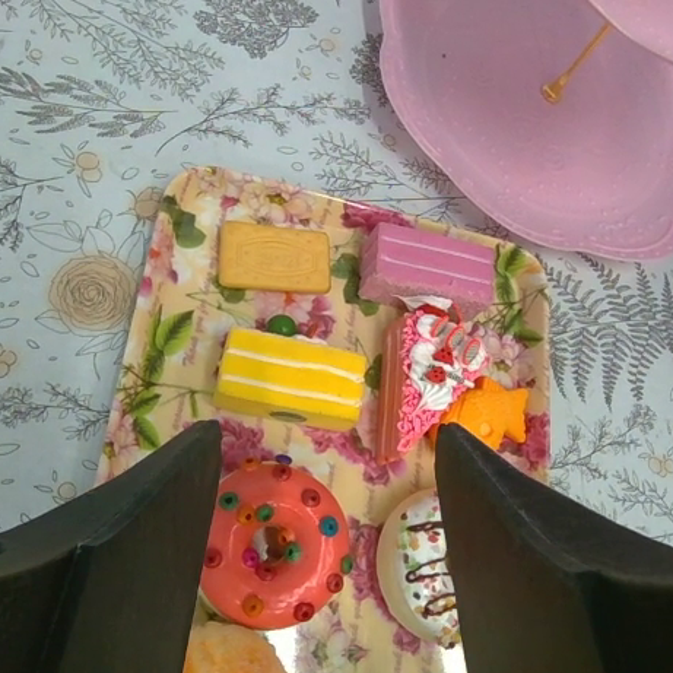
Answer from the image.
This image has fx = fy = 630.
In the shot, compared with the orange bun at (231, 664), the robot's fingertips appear higher.
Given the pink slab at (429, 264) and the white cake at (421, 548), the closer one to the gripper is the white cake.
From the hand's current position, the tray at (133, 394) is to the left.
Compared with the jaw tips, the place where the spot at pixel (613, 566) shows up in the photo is lower.
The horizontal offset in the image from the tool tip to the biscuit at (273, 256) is 31 mm left.
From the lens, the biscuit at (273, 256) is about 315 mm away.
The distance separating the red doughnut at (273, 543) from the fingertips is 123 mm.
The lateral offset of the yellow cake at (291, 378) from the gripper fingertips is 19 mm left.
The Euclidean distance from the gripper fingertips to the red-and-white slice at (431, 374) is 145 mm.
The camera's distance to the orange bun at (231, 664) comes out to 235 mm.
